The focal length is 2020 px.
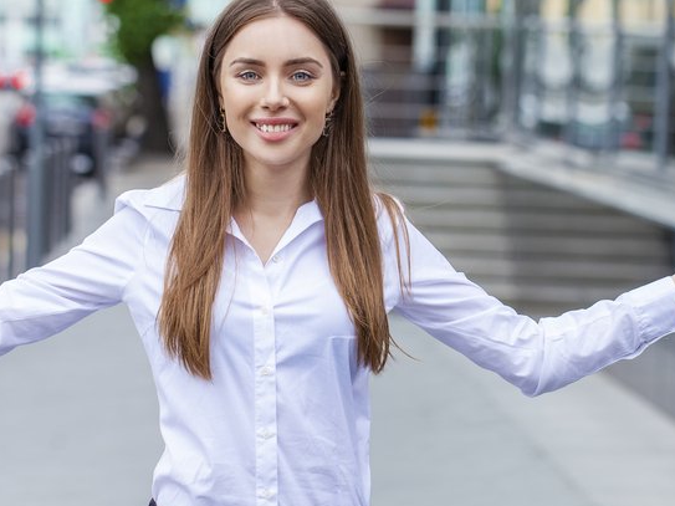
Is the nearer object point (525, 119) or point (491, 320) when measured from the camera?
point (491, 320)

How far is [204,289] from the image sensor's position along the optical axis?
287 cm

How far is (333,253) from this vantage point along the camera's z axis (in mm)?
2933

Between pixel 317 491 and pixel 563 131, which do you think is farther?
pixel 563 131

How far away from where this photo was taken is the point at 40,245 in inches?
616

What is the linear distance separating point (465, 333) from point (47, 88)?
28918 mm

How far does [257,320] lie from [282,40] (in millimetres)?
405

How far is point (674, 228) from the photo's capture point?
965cm

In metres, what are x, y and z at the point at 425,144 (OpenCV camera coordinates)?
(0.75, -0.92, 17.26)

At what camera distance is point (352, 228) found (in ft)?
9.71

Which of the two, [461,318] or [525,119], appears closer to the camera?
[461,318]

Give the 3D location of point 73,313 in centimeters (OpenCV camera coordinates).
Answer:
(-40, 9, 306)

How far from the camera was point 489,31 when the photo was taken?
17.5 m

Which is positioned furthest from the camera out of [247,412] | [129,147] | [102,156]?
[129,147]

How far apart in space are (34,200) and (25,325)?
12419mm

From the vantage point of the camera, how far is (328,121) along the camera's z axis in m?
3.03

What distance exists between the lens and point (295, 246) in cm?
295

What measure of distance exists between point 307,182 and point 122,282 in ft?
1.03

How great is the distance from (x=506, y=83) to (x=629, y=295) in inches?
547

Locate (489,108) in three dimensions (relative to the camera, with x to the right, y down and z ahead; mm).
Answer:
(1319, -1255, 17654)

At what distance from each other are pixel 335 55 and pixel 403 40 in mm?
22297

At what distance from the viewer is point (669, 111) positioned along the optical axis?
11252mm

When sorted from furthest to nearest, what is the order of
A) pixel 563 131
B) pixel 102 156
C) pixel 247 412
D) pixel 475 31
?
pixel 102 156 → pixel 475 31 → pixel 563 131 → pixel 247 412
